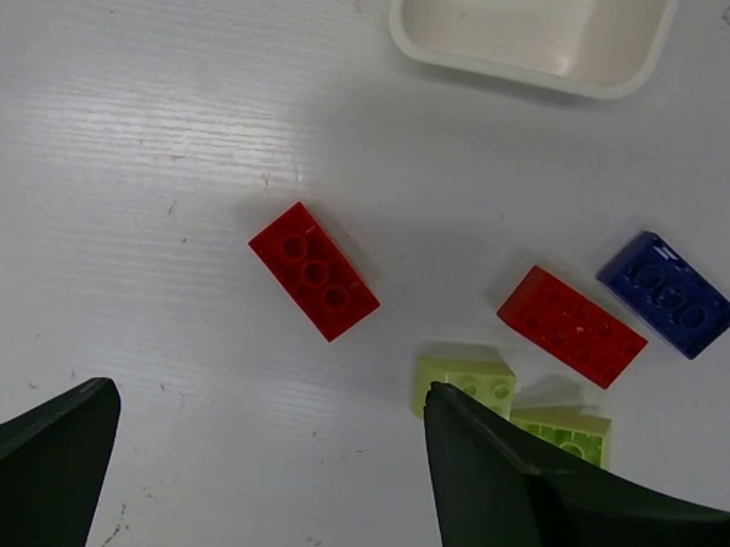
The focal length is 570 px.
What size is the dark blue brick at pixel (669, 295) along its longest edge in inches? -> 2.6
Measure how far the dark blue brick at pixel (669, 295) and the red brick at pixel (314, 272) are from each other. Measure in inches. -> 6.9
